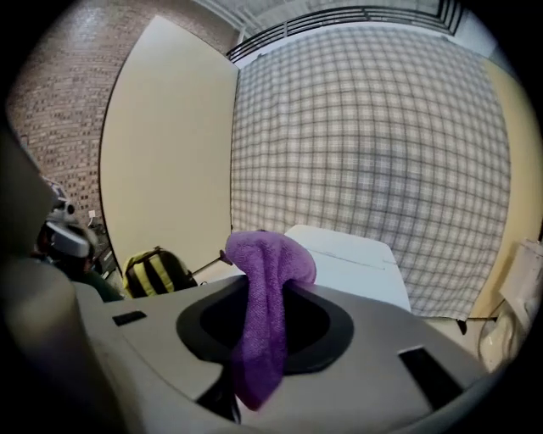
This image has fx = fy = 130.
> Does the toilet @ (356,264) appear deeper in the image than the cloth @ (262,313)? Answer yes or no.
Yes.
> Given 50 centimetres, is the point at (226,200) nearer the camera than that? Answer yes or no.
No.
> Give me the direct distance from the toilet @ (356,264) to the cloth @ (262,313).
~34.5 centimetres.
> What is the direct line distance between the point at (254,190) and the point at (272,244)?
~82.5 centimetres.
